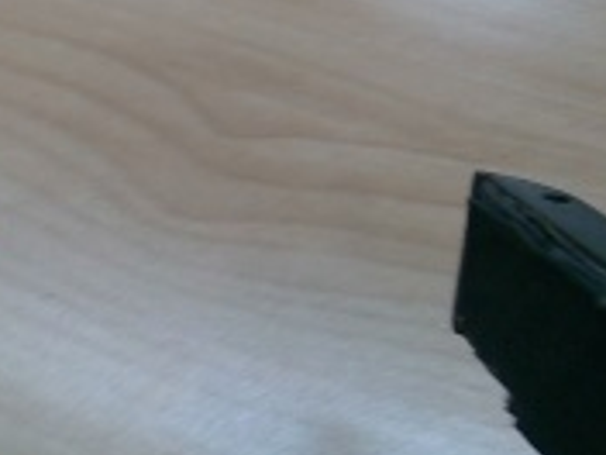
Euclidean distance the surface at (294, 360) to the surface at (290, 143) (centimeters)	5.4
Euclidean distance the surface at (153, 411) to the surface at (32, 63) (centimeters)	9.6
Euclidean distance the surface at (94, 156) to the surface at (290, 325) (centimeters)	6.1
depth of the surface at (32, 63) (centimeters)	18.4
